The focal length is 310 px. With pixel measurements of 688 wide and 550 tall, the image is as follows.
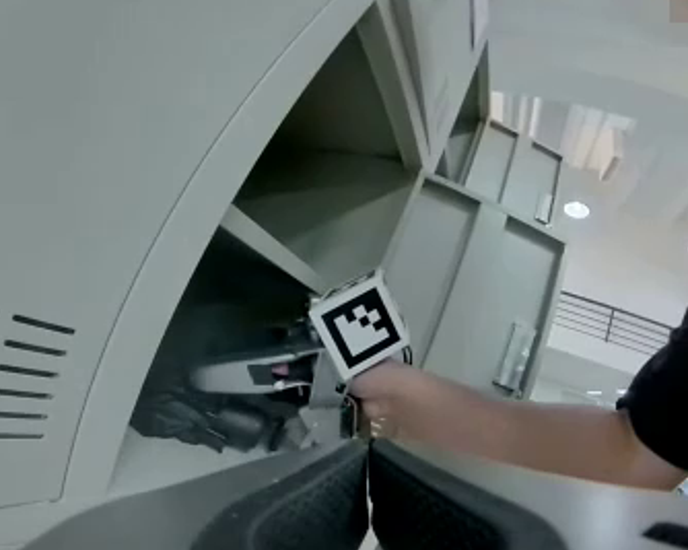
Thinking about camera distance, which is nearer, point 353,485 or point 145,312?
point 353,485

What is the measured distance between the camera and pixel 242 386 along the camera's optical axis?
0.244m

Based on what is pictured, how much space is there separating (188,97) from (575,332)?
6.744m

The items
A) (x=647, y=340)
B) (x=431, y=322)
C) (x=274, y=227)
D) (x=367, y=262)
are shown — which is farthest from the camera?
(x=647, y=340)

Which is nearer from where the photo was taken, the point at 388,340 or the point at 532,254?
the point at 388,340

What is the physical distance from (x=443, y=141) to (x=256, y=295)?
0.398 m

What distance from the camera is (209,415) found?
27.0 centimetres

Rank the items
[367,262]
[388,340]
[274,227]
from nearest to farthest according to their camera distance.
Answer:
[388,340] → [367,262] → [274,227]

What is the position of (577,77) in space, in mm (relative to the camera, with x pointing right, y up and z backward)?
(1160, 1038, -1198)

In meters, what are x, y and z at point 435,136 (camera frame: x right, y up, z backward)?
(0.138, 0.215, -0.449)

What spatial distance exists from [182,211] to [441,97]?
1.377 feet

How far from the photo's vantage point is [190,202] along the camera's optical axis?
15.7cm

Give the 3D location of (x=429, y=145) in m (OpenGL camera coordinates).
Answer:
(0.124, 0.194, -0.434)

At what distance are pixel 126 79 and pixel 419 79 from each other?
0.326 m

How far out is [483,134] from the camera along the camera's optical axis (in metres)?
0.795

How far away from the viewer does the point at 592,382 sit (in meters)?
4.623

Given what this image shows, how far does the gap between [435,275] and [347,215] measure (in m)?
0.167

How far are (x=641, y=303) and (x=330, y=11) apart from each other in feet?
23.566

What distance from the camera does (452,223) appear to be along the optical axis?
0.431 meters

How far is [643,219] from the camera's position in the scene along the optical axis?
379.9 cm

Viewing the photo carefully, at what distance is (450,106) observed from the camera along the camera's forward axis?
1.538ft

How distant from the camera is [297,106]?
438 millimetres

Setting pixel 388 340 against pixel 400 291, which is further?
pixel 400 291
